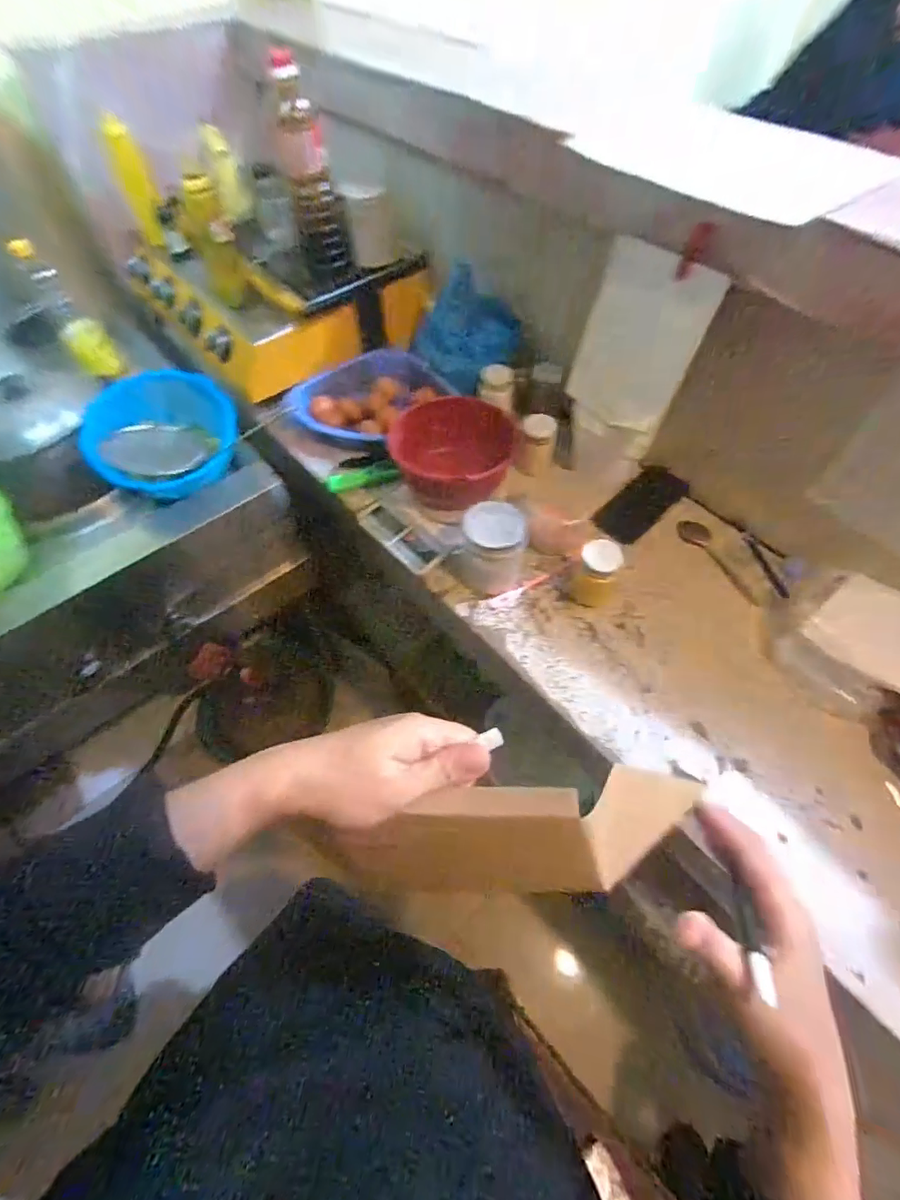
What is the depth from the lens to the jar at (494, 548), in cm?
71.4
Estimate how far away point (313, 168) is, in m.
0.733
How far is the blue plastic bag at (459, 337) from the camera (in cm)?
94.2
